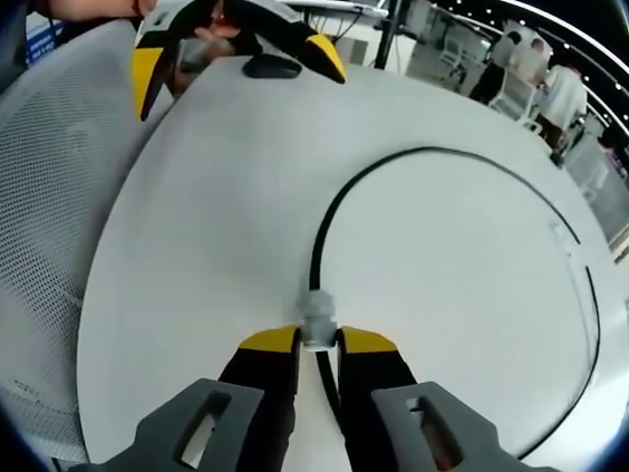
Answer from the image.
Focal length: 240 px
Planning a pinch grasp on the little grey gland: how wide is it? Give it in m. Number only. Answer: 0.016
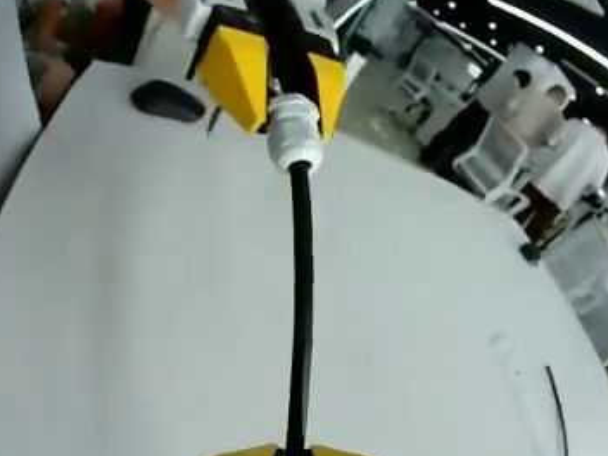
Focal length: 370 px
Planning a pinch grasp on the gland: how wide is it? Give it in m. Number only. Answer: 0.018
